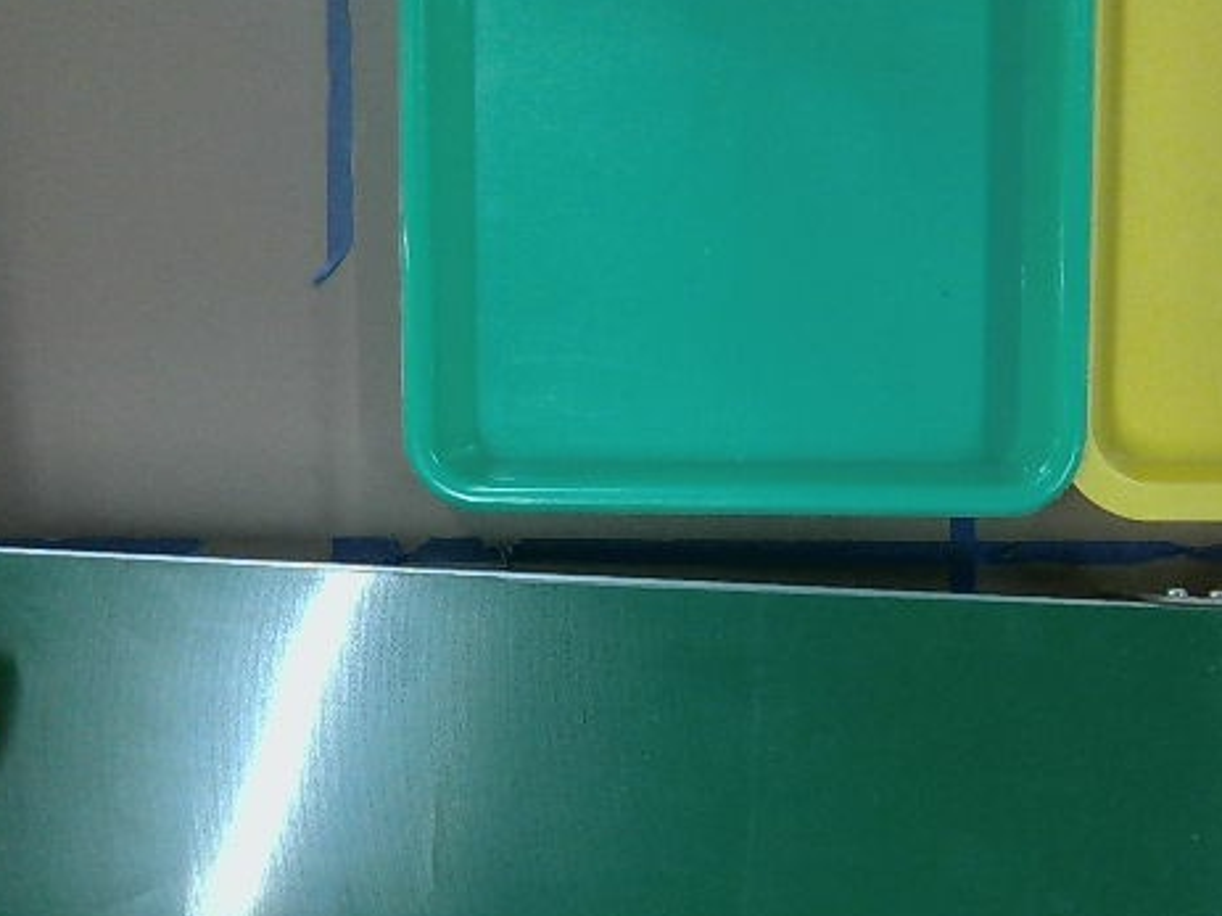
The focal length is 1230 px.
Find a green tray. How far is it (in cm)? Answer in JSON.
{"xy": [748, 241], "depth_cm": 47.0}
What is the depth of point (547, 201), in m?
0.469
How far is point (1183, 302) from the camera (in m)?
0.473
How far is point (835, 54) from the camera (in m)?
0.464
